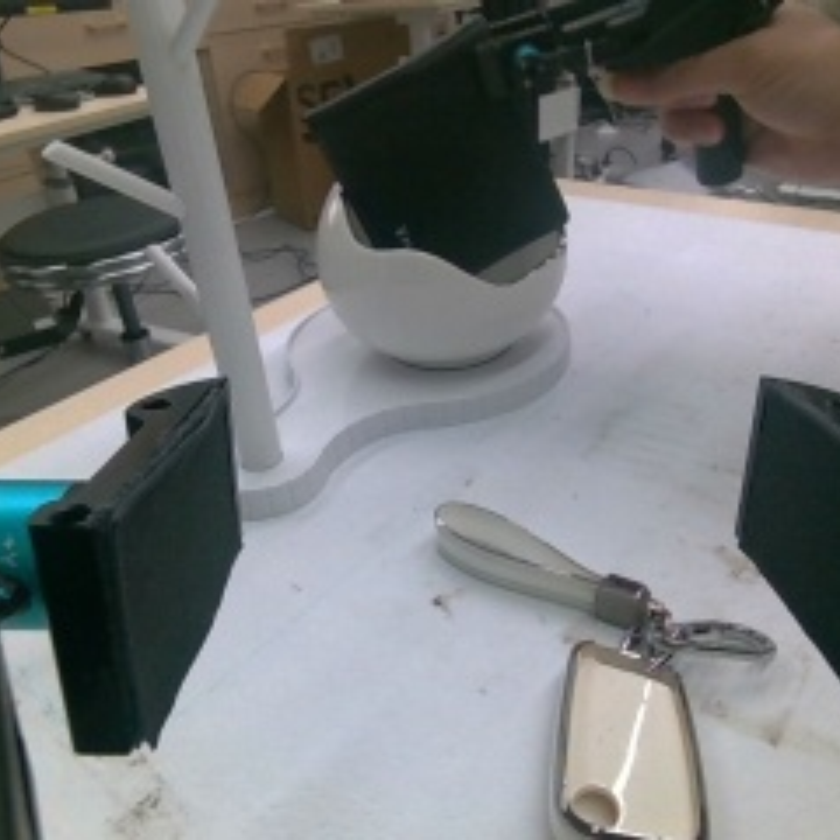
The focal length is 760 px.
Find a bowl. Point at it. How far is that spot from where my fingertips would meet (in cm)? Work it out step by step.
Where the fingertips would meet: at (488, 470), depth: about 11.4 cm
Bowl: at (435, 299), depth: about 36.4 cm
Ahead = object depth - fingertip depth = 36.4 - 11.4 = 25.0 cm
Right of the fingertips: about -0.4 cm
Down from the fingertips: about -6.5 cm
Distance = sqrt(ahead^2 + right^2 + down^2) = sqrt(25.0^2 + (-0.4)^2 + (-6.5)^2) = 25.8 cm
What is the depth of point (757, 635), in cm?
25.2
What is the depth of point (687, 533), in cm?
30.9
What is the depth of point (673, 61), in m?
0.329
